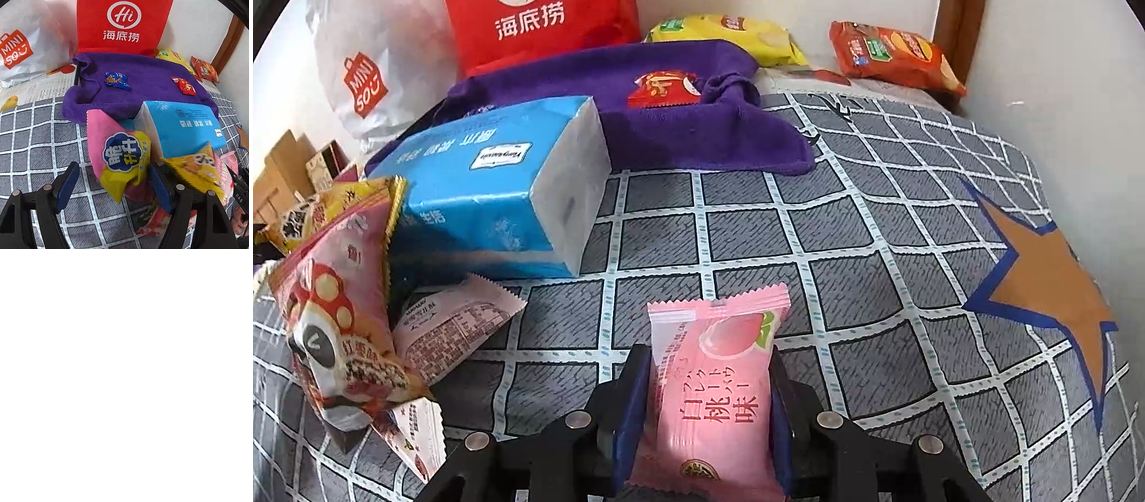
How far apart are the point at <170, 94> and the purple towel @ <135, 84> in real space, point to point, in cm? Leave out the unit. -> 8.9
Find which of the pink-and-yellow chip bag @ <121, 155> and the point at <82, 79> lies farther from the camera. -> point at <82, 79>
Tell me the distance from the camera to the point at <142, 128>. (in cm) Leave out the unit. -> 16.6
